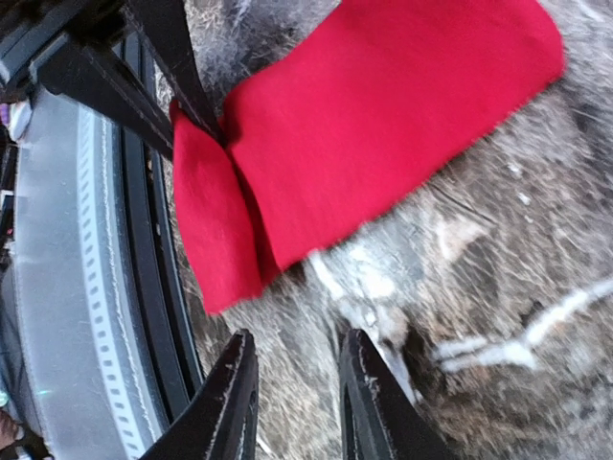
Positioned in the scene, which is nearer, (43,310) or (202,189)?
(202,189)

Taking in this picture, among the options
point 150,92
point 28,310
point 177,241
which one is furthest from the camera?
point 28,310

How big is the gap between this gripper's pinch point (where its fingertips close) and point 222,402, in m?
0.033

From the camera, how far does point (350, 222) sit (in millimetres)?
104

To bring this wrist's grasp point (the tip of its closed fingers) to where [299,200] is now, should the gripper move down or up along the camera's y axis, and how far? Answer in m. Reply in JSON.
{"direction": "up", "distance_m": 0.040}

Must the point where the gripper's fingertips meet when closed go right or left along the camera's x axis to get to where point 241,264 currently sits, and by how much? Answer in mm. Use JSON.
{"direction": "left", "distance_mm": 19}

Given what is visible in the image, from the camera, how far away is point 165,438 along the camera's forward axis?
42mm

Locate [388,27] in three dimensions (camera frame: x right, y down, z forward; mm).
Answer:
(32, -72, 97)

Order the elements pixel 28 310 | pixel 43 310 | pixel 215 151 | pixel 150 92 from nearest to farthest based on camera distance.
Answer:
pixel 215 151 < pixel 150 92 < pixel 43 310 < pixel 28 310

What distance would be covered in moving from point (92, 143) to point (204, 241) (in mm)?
197

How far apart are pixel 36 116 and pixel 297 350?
574 millimetres

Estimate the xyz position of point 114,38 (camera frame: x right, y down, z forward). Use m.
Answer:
(-0.066, -0.070, 0.093)

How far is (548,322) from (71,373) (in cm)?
36.3

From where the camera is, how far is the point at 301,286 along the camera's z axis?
118 millimetres

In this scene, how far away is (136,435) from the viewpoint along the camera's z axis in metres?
0.180

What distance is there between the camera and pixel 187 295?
0.154m

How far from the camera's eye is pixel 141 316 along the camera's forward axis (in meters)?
0.178

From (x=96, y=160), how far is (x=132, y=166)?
0.060 metres

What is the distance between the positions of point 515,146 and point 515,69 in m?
0.025

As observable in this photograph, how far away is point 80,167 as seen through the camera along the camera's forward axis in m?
0.242

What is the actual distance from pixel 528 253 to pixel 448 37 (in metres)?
0.072

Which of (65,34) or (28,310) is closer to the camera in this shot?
(65,34)

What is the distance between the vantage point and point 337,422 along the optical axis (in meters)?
0.107

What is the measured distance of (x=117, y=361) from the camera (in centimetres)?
19.0

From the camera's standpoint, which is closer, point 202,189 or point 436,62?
point 436,62

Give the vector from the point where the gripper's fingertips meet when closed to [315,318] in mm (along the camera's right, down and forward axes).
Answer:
(6, 1, 34)

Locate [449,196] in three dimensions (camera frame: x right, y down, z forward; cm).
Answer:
(4.6, -1.0, 9.1)
